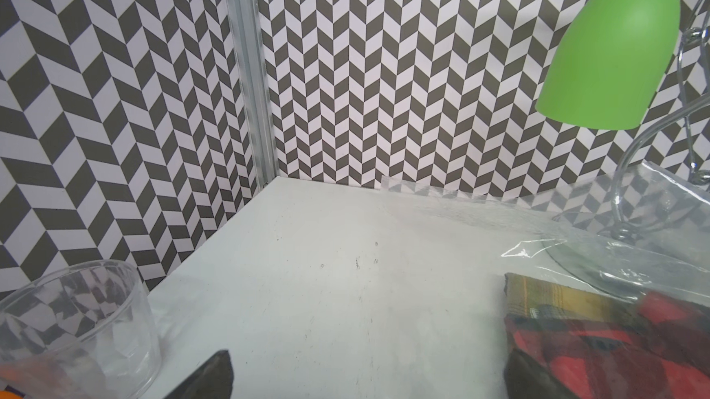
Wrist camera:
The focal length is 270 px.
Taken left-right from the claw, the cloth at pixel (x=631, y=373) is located 0.227 meters to the right.
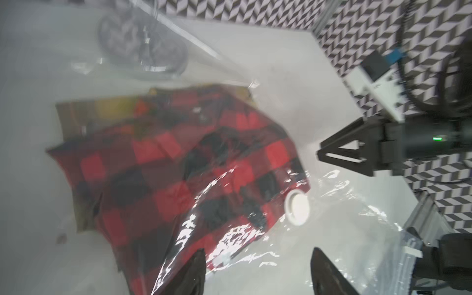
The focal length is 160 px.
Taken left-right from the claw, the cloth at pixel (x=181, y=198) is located 0.078 meters to the left.
